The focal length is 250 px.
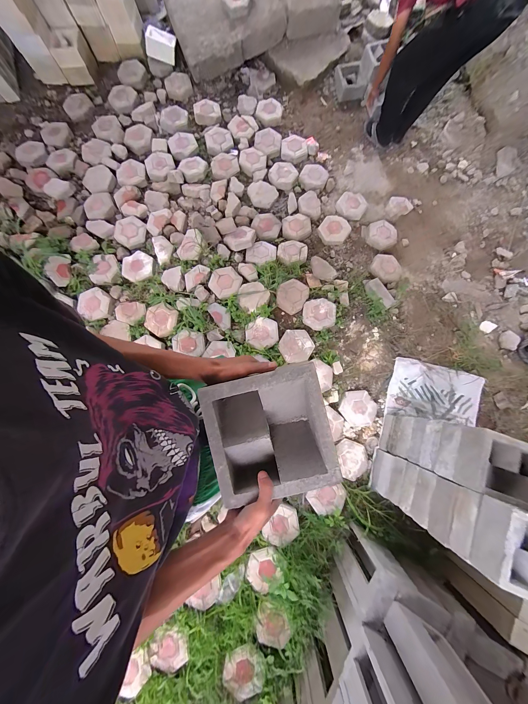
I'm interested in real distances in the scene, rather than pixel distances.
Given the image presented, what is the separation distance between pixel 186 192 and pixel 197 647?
8.433 ft

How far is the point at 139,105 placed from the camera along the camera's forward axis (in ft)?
5.791

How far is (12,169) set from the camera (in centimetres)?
160.7

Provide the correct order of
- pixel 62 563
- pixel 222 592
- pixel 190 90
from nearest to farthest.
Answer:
pixel 62 563 < pixel 222 592 < pixel 190 90

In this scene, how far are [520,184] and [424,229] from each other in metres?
0.739

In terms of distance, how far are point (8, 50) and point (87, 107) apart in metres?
0.444

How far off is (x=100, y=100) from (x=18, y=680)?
276.3 centimetres

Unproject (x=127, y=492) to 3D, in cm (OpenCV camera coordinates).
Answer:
(-14.2, 14.6, 25.5)

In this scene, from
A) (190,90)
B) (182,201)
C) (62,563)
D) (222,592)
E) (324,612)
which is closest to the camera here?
(62,563)

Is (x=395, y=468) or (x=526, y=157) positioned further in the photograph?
(x=526, y=157)

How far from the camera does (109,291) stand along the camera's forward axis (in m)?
1.561

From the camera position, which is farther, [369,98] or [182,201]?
[369,98]

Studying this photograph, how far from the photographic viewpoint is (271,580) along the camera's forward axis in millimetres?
1138

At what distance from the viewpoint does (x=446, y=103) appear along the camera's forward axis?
185.6 centimetres

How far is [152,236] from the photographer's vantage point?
5.291 feet

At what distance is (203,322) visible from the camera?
4.918 ft

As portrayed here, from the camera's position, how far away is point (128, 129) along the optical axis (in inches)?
67.57

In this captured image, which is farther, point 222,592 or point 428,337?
point 428,337

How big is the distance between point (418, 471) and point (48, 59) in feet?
10.713

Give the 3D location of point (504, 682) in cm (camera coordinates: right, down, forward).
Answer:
(83.5, 115.0, 85.3)

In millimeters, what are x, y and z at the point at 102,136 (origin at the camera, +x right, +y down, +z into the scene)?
(-1127, -1506, 1709)

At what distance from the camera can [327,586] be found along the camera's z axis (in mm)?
1140

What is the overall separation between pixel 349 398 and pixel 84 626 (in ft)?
4.542
